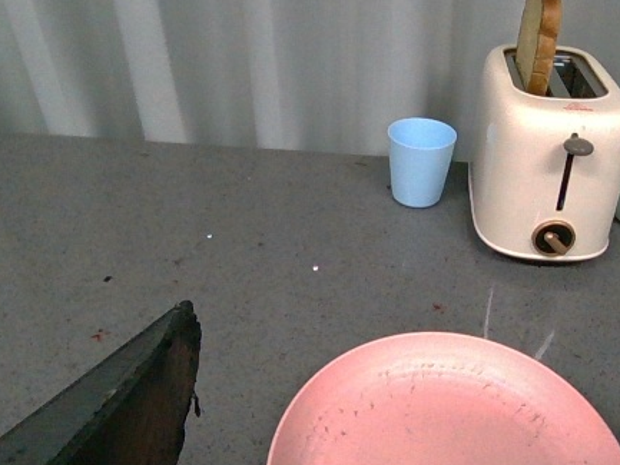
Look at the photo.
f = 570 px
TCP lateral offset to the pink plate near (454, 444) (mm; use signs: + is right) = 42
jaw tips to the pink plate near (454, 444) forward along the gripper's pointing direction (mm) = 183
